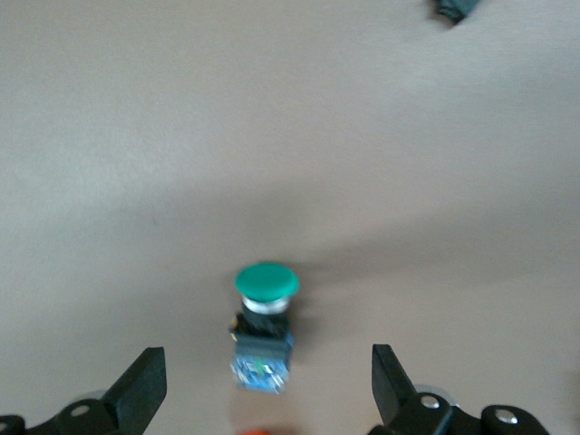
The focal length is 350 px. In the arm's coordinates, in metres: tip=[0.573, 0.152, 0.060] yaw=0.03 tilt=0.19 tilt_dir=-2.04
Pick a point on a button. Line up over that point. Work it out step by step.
Button: pixel (265, 326)
Spot straight below the gripper: (282, 305)
Offset right in the image: about -0.010 m
Offset up in the image: about -0.015 m
Image right, in the arm's axes = (cos(yaw), sin(yaw)) = (cos(0.03), sin(0.03)) = (1.000, 0.030)
Image up, in the arm's axes = (-sin(yaw), cos(yaw)) = (-0.030, 1.000)
Move = offset right * image right + offset up * image up = -0.010 * (1.000, 0.030) + (-0.015) * (-0.030, 1.000) = (-0.010, -0.015) m
Goal = tip + move = (0.573, 0.152) + (-0.010, -0.015) = (0.563, 0.137) m
Length of the move = sqrt((-0.010)^2 + (-0.015)^2) = 0.018 m
Lined up already (within 0.02 m)? 0.018 < 0.02, so yes
